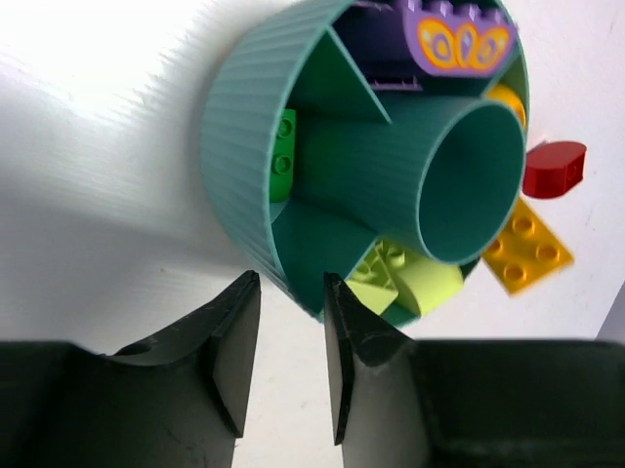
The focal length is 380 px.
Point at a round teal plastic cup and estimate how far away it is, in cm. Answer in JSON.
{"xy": [445, 170], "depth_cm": 17.4}
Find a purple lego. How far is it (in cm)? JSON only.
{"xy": [433, 29], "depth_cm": 13.1}
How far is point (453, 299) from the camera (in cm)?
38.6
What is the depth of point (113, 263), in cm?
19.6
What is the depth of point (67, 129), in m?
0.167
